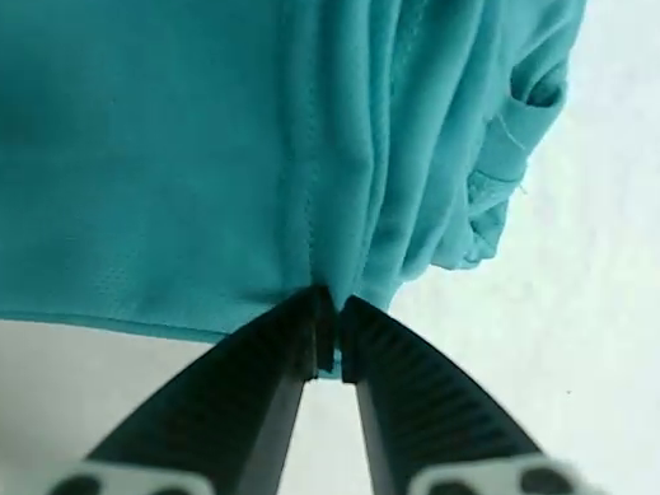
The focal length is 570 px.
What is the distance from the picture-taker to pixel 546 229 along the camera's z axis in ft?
0.478

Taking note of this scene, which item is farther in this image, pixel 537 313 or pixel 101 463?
pixel 537 313

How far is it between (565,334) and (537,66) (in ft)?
0.269

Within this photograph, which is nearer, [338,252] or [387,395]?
[387,395]

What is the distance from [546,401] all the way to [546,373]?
0.012 metres

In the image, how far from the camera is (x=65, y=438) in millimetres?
208

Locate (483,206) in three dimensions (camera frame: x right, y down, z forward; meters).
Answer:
(0.036, -0.010, 0.134)

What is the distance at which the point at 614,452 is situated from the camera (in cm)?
18.6

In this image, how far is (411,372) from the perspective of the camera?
10.4 cm

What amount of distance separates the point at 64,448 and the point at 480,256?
16.3 cm

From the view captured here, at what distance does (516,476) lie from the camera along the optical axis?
0.249 ft

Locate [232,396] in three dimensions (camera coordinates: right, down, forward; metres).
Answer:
(-0.016, 0.025, 0.097)

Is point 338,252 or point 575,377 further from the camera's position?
point 575,377

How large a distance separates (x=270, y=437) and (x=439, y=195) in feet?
0.204

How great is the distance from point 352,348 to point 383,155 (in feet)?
0.134

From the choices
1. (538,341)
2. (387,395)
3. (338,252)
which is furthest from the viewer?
(538,341)

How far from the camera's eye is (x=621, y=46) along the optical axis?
4.82 inches

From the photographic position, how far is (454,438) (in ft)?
0.286

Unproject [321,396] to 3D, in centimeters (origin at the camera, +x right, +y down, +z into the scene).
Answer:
(-0.3, 4.7, 18.4)

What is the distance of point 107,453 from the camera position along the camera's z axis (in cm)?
8.5

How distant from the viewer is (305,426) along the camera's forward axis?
19.2cm

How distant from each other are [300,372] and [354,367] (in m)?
0.011

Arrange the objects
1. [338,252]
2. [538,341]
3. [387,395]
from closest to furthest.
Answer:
[387,395] < [338,252] < [538,341]
